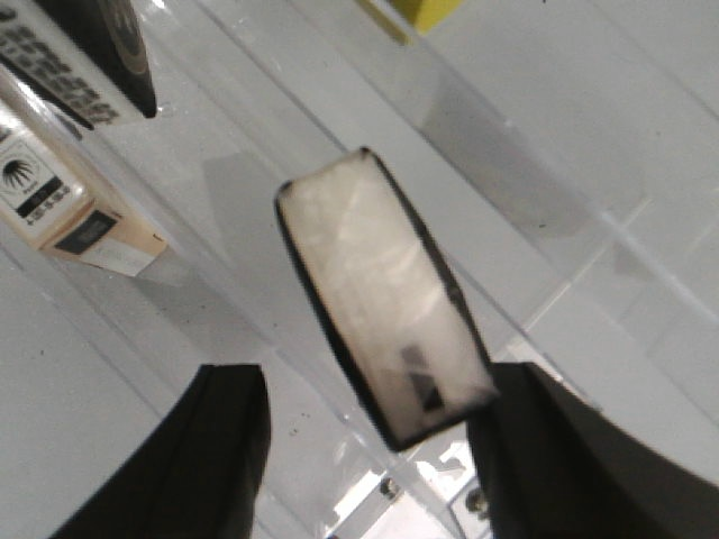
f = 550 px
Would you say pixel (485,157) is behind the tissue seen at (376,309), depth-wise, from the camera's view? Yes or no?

yes

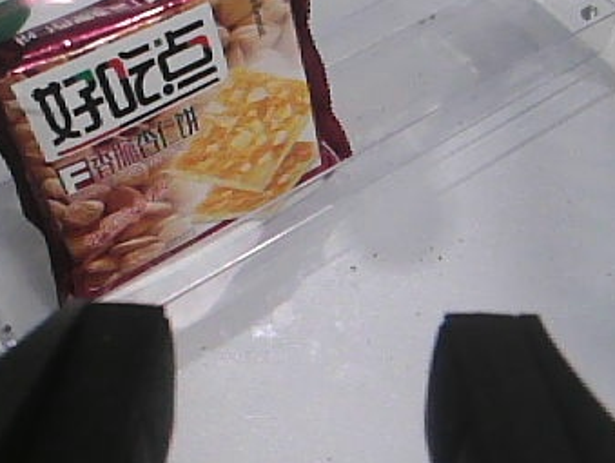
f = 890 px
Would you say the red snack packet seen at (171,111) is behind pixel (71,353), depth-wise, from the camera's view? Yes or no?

yes

